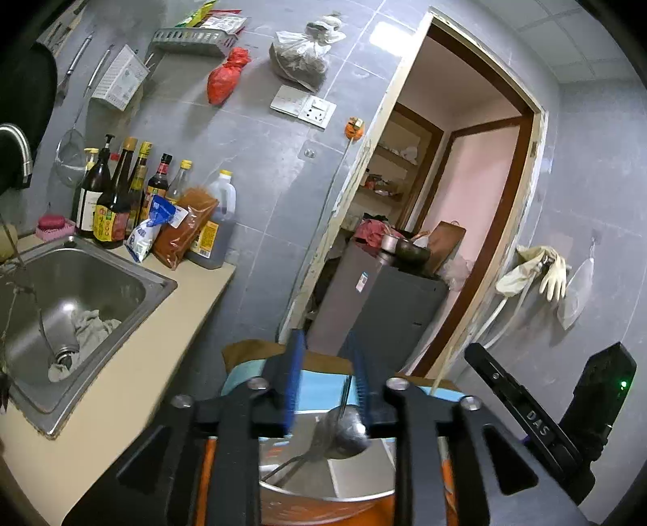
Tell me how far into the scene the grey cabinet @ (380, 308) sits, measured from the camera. Around 123.4cm.
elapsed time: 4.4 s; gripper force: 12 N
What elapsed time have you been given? The elapsed time is 4.4 s.
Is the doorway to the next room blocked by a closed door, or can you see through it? It is open, and you can see through it into the next room.
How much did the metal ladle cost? Can't tell from the photo
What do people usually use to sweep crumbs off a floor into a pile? A broom
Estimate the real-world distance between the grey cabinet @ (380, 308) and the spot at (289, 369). Around 119.0cm.
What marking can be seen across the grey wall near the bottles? Grid of tile lines
